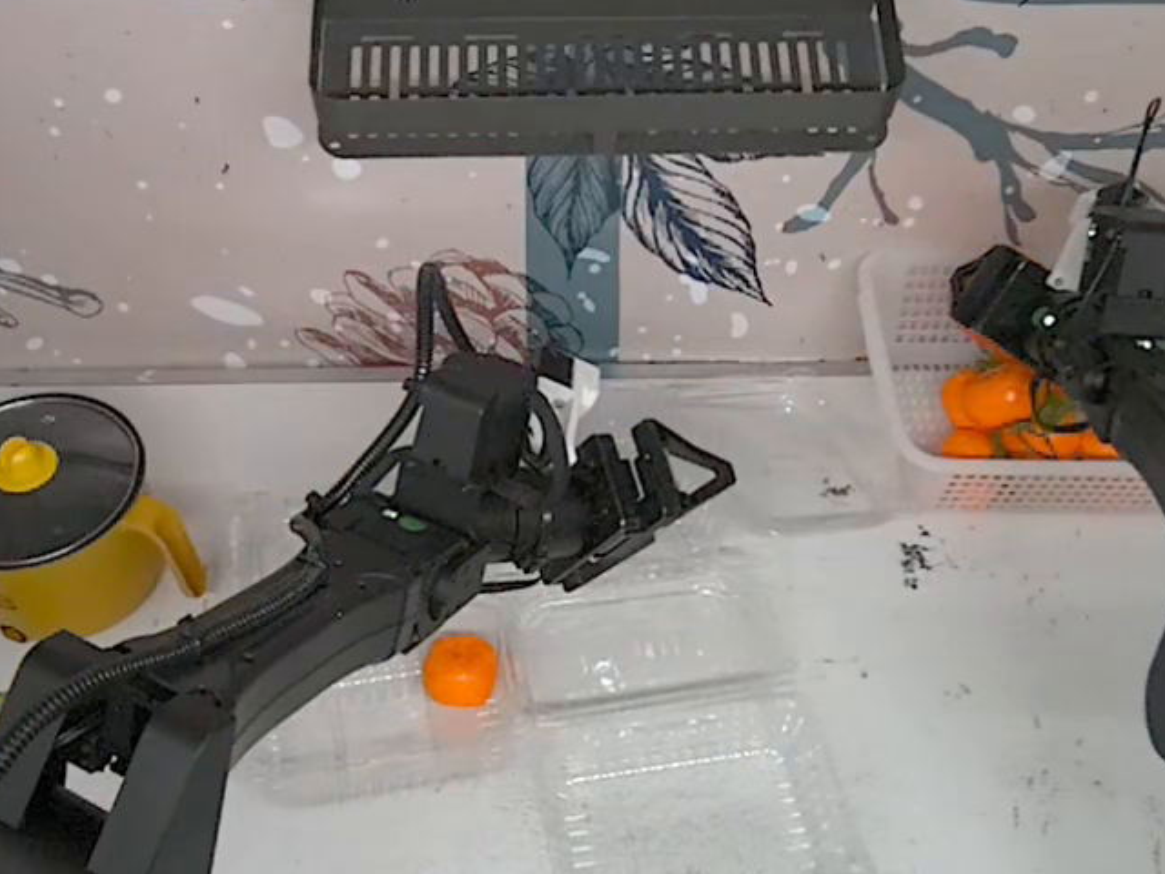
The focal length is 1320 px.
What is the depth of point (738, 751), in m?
0.98
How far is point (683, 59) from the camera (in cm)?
107.6
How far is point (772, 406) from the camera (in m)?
1.20
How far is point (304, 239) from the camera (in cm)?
117.7
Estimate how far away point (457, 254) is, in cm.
119.0
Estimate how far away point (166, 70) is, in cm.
104.1
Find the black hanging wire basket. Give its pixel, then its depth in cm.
(770, 51), 95.6 cm
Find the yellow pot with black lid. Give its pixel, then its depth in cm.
(39, 508), 108.3 cm
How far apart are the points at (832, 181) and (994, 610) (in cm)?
38.7
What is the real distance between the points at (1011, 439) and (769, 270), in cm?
26.2
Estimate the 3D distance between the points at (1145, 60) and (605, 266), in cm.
46.6
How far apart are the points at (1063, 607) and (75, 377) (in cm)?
90.7
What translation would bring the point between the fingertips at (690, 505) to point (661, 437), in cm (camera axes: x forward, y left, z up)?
-8.1, 2.8, 4.3
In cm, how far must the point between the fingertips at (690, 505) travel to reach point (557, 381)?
12.4
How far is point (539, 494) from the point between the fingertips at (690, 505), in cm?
15.4
